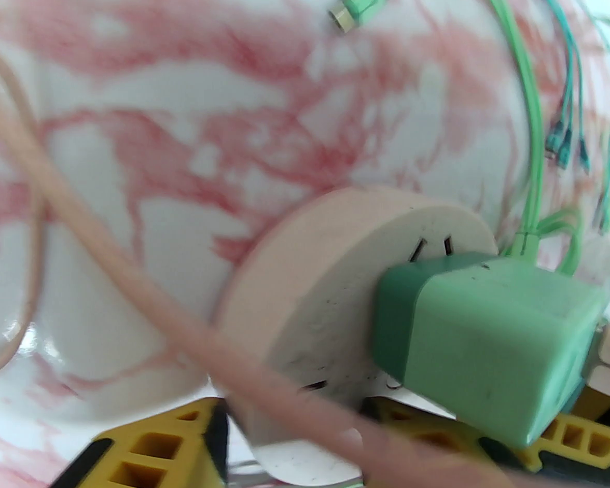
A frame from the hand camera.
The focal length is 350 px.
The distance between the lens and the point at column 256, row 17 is 7.4 cm.
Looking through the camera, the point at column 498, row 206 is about 15.0 cm away.
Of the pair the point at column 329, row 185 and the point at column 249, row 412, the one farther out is the point at column 329, row 185.
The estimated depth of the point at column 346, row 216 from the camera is 8.3 cm.
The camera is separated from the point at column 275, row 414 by 7.7 cm.
